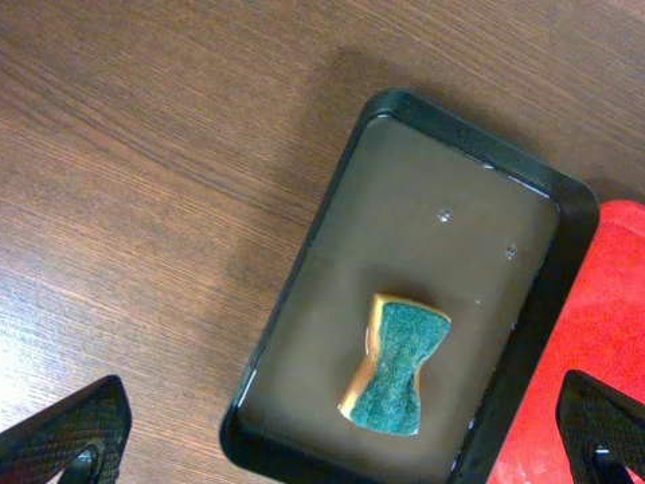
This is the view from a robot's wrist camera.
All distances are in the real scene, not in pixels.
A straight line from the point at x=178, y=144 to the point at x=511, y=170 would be 24.8 cm long.
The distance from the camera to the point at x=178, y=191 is 31.5 cm.
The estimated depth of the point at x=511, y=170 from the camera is 32.8 cm.
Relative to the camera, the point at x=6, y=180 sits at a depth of 30.5 cm.
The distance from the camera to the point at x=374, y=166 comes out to 32.4 cm.
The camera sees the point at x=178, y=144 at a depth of 31.4 cm.
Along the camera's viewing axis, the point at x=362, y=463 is 32.6 cm out.
